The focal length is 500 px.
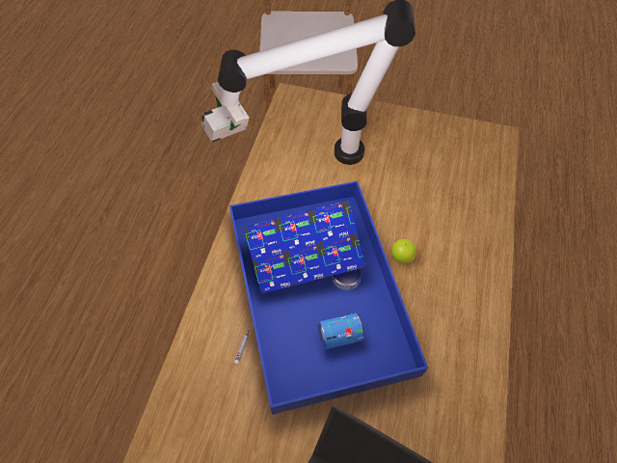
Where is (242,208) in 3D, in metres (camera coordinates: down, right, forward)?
(-0.068, -0.200, 1.517)

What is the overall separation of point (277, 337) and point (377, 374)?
283 mm

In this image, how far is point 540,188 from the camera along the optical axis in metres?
2.455

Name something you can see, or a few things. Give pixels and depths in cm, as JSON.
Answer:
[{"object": "box", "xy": [221, 123], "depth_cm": 155.6}, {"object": "can", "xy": [340, 331], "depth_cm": 129.5}]

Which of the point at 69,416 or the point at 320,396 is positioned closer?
the point at 320,396

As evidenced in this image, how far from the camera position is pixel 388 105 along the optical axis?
1832 millimetres

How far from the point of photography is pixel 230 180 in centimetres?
245.0

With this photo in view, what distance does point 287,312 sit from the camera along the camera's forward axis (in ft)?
4.585

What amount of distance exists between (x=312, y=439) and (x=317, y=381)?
14.0 centimetres

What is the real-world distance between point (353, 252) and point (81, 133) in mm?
1871

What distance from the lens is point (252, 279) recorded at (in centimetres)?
144.9

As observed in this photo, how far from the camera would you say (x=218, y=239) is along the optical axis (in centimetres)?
152.1

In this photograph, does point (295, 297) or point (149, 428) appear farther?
point (295, 297)

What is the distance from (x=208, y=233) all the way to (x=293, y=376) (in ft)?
3.707

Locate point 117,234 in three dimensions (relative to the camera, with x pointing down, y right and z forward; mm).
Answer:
(15, -868, 2277)

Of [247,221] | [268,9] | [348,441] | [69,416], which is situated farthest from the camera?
[268,9]

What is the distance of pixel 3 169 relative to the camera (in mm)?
2465

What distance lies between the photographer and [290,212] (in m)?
1.573
